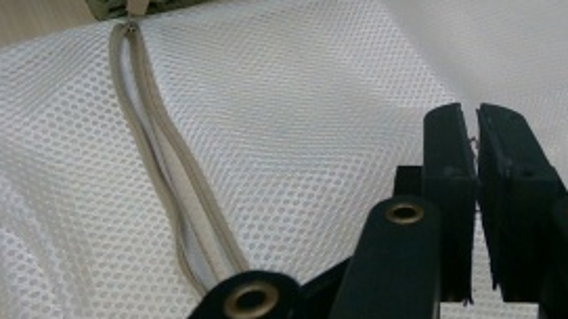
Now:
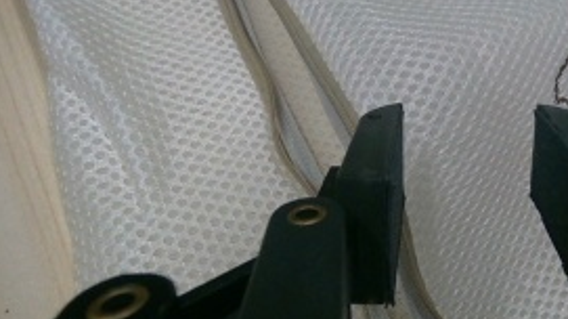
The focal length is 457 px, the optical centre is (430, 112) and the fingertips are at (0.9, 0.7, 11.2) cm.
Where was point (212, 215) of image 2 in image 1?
out of view
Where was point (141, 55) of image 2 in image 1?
[71, 196]
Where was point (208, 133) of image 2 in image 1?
[125, 255]
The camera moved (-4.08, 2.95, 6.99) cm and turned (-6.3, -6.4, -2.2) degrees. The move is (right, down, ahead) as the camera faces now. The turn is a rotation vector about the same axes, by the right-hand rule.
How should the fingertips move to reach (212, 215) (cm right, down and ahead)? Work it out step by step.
Same point in image 1: out of view, so can't triangulate
Depth ≈ 14.7 cm
Right of the camera = (x − centre x) × depth / focal length = (212 − 430) × 14.7 / 457 = -7.0 cm
Down from the camera = (y − centre y) × depth / focal length = (215 − 112) × 14.7 / 457 = 3.3 cm
Offset = (right, down, depth) − fingertips = (-7.0, 3.3, 14.7) − (0.9, 0.7, 11.2) = (-7.9, 2.6, 3.5) cm
Between the fingers? no
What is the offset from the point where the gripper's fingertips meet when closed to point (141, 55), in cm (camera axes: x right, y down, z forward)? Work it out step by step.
Same point in image 1: (71, 196)
Lens distortion: small
Without the rotation = (71, 196) rotated by (6.3, 6.4, 2.2) degrees = (149, 129)
Parallax in y = 129 − 55 = 74 px
Pixels from centre = 129 − 112 = 17 px
Depth = (focal length × move down − pixels from centre × move ahead) / parallax = (457 × 2.95 − 17 × 6.99) / 74 = (1348.15 − 118.83) / 74 = 1229.32 / 74 = 16.6 cm
Right of the camera = (x − centre x) × depth / focal length = (141 − 430) × 16.6 / 457 = -10.5 cm
Down from the camera = (y − centre y) × depth / focal length = (55 − 112) × 16.6 / 457 = -2.1 cm
Offset = (right, down, depth) − fingertips = (-10.5, -2.1, 16.6) − (0.9, 0.7, 11.2) = (-11.4, -2.8, 5.4) cm
Between the fingers? no
